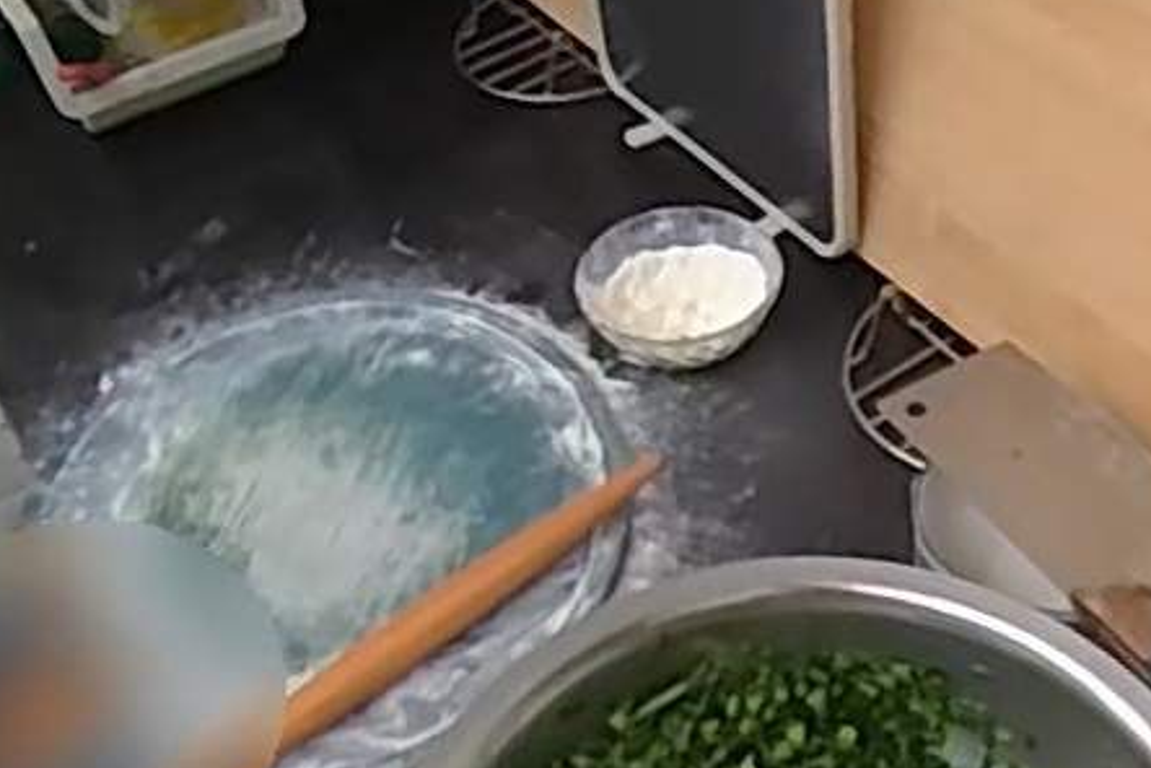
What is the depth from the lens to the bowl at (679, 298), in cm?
95.3
